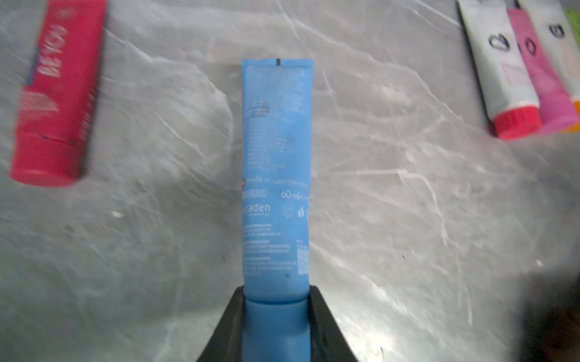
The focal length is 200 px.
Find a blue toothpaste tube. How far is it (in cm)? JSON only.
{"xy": [276, 123], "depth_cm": 9.9}
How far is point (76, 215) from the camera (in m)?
0.143
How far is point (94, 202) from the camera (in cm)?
14.6
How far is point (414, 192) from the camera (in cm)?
18.2
